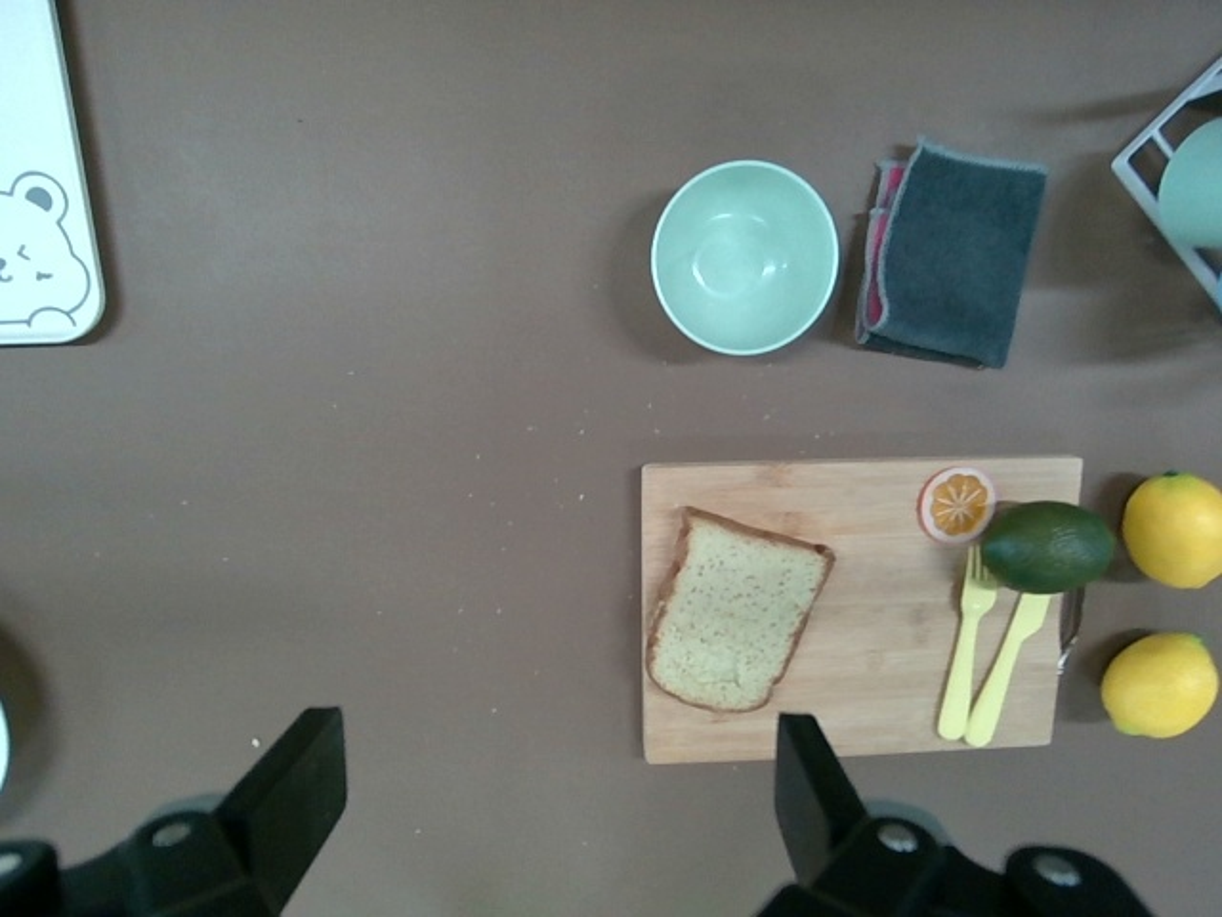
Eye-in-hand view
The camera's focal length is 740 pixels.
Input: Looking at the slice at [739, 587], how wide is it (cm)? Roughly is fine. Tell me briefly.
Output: The breadth of the slice at [739, 587] is about 11 centimetres.
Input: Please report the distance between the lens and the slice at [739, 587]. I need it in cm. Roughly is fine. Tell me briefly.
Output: The depth of the slice at [739, 587] is 53 centimetres.
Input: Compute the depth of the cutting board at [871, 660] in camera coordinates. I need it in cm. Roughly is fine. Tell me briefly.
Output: From the viewpoint of this photo, the cutting board at [871, 660] is 57 centimetres away.
